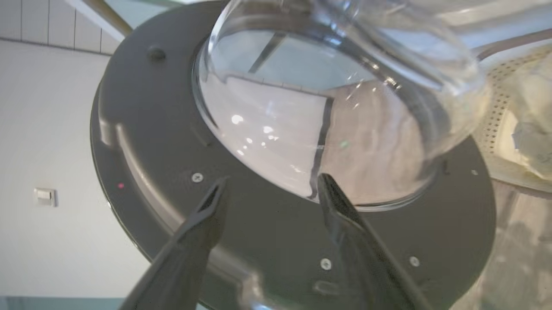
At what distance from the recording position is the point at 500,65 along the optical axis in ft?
1.14

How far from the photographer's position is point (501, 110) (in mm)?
413

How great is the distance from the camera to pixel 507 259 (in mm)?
400

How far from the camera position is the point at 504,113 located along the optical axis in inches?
16.24

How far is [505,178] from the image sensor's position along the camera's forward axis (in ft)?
1.35

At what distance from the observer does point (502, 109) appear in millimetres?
409

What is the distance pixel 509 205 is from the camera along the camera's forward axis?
0.41 meters

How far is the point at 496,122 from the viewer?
1.401 ft

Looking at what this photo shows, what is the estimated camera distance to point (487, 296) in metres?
0.42
